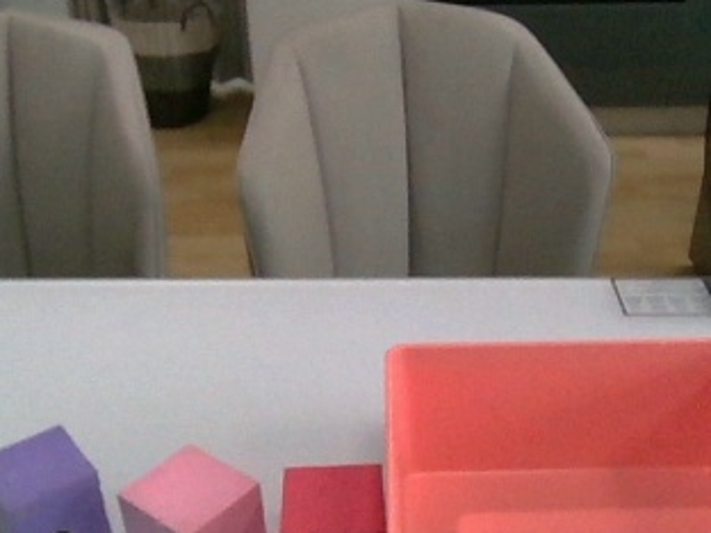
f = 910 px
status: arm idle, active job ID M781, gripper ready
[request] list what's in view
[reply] chairs, white table, colored blocks, plastic bin, basket on the floor
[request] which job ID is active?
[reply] The active job ID is M781.
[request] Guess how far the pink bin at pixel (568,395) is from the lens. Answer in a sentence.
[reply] Judging by eye, the pink bin at pixel (568,395) is 0.598 m from the camera.
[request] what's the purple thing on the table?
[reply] a block
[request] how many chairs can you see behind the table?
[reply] two
